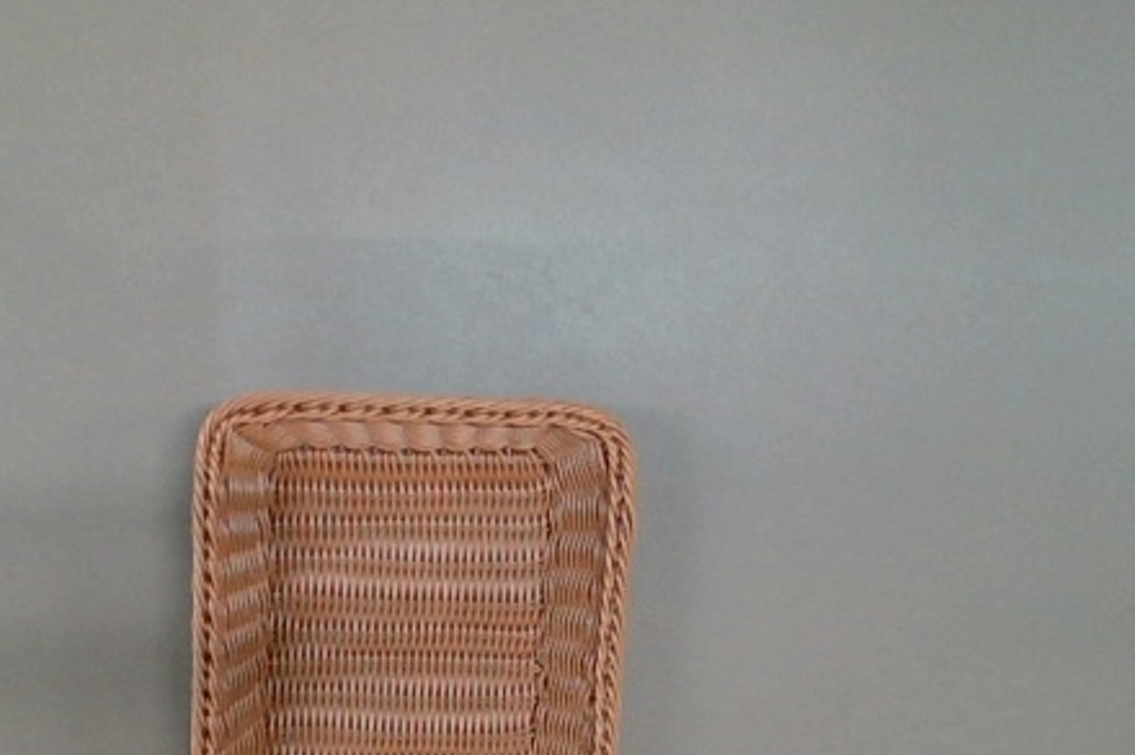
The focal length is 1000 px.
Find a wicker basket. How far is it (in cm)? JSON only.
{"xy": [416, 563], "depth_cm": 61.7}
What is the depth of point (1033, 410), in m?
0.623
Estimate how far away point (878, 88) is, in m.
0.592
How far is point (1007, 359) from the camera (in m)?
0.618
